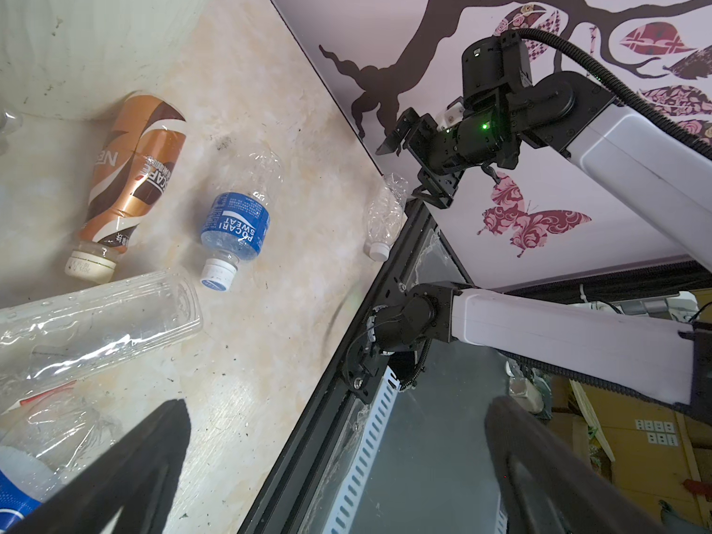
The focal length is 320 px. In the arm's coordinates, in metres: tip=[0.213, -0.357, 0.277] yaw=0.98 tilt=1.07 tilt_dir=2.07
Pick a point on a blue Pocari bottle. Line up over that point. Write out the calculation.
Blue Pocari bottle: at (237, 222)
Where the gripper would land: (139, 402)
Error right in the picture: about 0.042 m
Error up in the picture: about 0.153 m
Picture right, in the arm's axes = (cos(yaw), sin(yaw)) = (cos(0.98), sin(0.98)) = (0.557, 0.830)
Picture up, in the arm's axes = (-sin(yaw), cos(yaw)) = (-0.830, 0.557)
Move = error right * picture right + error up * picture up = 0.042 * (0.557, 0.830) + 0.153 * (-0.830, 0.557) = (-0.104, 0.120) m
Goal = tip + move = (0.213, -0.357) + (-0.104, 0.120) = (0.109, -0.237) m
Distance to move = sqrt((-0.104)^2 + 0.120^2) = 0.159 m
Already lined up (within 0.02 m)? 0.159 >= 0.02, so no
